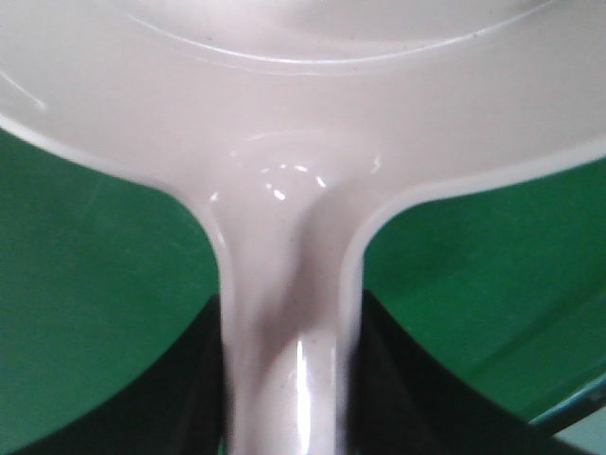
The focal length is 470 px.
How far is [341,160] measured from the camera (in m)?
0.116

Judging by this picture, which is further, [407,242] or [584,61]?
[407,242]

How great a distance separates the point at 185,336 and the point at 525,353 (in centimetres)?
16.6

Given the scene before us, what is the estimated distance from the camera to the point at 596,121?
0.343ft

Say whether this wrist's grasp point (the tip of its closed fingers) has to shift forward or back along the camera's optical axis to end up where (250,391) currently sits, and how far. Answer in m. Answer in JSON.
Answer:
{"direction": "back", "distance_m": 0.045}

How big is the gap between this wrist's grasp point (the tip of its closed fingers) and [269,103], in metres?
0.058

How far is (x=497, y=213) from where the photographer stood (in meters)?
0.171

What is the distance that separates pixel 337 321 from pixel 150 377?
0.041m

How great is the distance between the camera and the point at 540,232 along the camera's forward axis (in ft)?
0.562

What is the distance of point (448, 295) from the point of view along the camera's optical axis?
194 mm

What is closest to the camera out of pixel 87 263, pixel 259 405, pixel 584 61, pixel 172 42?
pixel 259 405

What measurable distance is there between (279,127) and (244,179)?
1.7 centimetres

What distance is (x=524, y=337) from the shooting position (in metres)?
0.197

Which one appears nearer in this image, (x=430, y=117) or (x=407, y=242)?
(x=430, y=117)

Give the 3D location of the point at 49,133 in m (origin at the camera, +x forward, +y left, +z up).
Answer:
(0.111, 0.056, 0.017)

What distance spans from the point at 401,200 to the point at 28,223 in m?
0.187

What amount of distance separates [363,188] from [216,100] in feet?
0.147

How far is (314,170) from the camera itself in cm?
11.5

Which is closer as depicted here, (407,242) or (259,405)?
(259,405)

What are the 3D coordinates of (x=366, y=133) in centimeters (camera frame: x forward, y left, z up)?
(11.6, -1.9, 1.8)

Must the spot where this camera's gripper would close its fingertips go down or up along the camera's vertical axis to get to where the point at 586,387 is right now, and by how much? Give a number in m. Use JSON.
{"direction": "down", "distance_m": 0.044}

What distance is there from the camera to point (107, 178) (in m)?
0.195

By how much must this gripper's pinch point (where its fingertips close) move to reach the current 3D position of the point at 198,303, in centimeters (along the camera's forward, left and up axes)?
(10.1, 4.3, -1.5)

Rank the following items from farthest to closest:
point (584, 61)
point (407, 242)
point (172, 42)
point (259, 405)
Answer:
point (407, 242)
point (172, 42)
point (584, 61)
point (259, 405)

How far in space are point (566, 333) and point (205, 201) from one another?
16.4 centimetres

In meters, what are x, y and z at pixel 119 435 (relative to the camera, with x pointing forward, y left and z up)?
(0.063, 0.022, -0.030)

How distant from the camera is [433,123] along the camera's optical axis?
111mm
